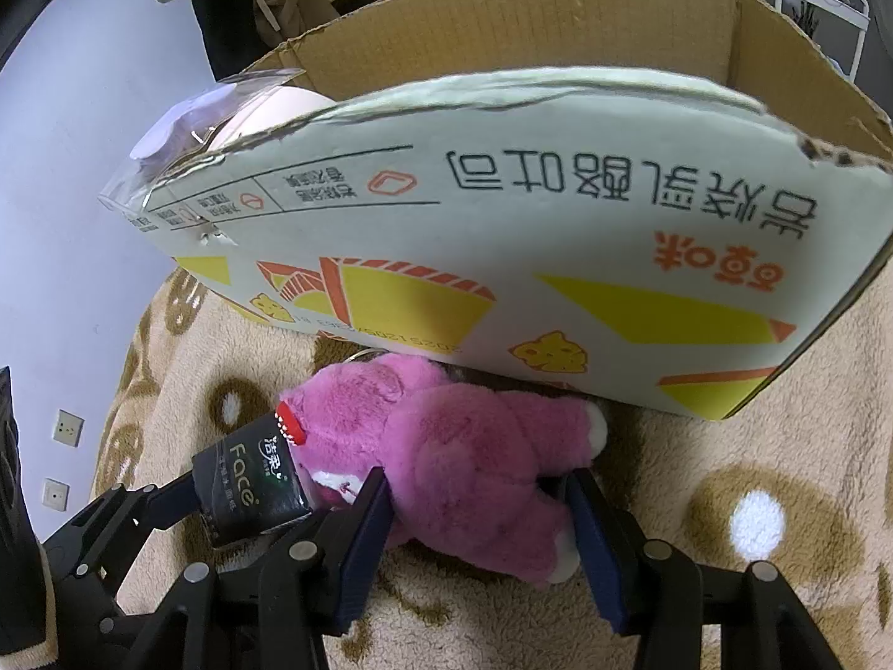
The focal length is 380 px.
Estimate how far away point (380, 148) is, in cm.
5.1
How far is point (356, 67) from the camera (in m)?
0.153
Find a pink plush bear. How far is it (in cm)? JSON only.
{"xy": [463, 455], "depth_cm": 9.8}
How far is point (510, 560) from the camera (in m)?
0.100
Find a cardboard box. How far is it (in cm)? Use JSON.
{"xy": [638, 237], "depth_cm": 5.4}
